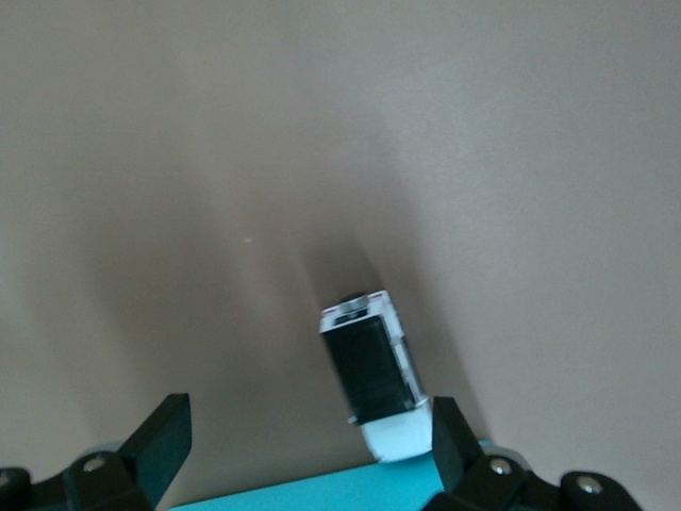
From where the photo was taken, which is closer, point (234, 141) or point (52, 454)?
point (234, 141)

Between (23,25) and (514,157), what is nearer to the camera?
(514,157)

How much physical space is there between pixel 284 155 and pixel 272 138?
15mm

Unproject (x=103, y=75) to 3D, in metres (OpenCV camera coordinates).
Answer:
(-0.184, -0.140, 0.313)

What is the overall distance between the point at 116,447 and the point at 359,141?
1.095ft

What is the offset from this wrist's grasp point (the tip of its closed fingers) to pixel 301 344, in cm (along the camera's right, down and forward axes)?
(-2.2, 0.9, 16.0)

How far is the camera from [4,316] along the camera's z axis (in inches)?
14.03

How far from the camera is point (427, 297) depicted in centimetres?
30.6

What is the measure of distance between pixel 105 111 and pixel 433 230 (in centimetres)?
26.8

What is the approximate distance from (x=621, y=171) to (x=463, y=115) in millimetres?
113

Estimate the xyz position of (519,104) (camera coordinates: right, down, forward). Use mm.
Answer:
(120, -104, 278)

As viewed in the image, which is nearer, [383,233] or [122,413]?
[383,233]

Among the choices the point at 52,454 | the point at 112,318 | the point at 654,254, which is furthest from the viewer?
the point at 52,454

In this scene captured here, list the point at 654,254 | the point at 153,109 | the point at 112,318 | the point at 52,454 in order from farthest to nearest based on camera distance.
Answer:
the point at 52,454, the point at 112,318, the point at 153,109, the point at 654,254

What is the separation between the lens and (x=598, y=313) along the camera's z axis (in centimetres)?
29.1

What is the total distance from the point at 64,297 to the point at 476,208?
1.123ft

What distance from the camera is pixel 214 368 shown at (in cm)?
33.7

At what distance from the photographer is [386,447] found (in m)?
0.275

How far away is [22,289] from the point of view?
35.0 centimetres

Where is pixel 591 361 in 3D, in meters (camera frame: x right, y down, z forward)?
(0.180, 0.076, 0.297)

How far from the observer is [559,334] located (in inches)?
11.71

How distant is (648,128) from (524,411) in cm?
21.6

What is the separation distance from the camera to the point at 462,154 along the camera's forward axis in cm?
28.8

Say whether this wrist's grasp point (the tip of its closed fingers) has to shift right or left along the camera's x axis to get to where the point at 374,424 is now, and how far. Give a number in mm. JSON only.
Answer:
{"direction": "right", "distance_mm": 31}

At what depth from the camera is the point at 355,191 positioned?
301mm

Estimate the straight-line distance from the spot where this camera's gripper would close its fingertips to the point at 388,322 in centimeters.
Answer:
10.7

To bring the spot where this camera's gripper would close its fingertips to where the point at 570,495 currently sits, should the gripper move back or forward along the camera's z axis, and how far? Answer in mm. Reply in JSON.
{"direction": "back", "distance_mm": 70}
